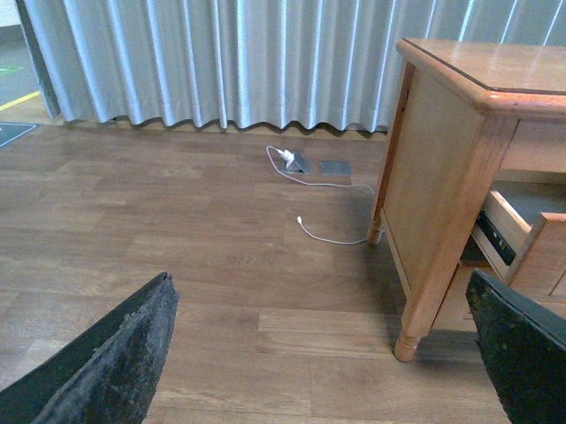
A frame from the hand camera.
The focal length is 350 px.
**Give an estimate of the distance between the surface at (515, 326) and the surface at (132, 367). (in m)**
Best guess: 0.086 m.

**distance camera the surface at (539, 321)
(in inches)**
Roughly 3.0 in.

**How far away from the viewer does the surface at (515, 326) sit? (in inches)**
Approximately 3.1 in.

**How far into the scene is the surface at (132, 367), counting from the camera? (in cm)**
7.9 cm or so.

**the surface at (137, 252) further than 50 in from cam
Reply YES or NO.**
NO

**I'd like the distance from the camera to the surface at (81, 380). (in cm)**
Estimated at 6.4 cm.

